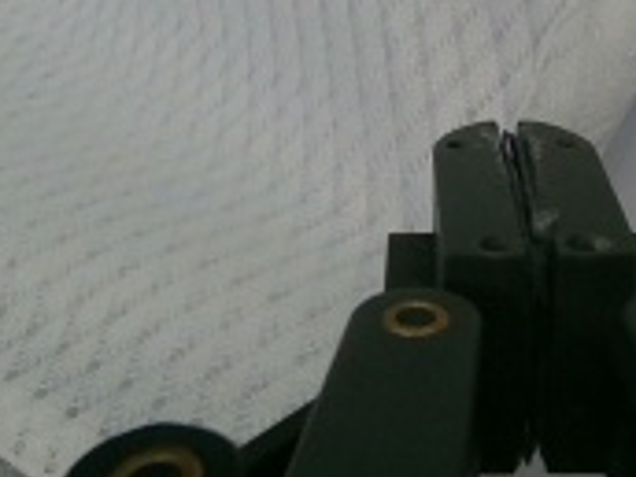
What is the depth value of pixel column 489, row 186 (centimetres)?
About 8.6 cm
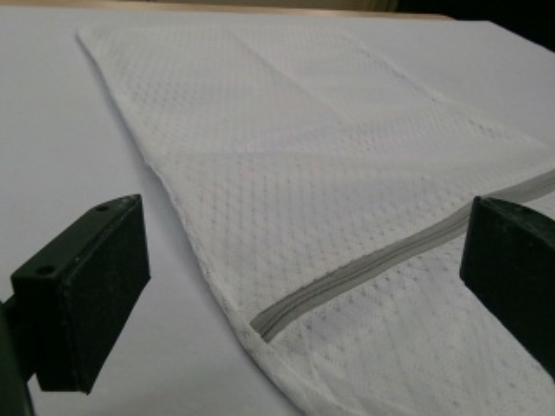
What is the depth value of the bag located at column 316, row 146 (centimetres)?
About 26.2 cm
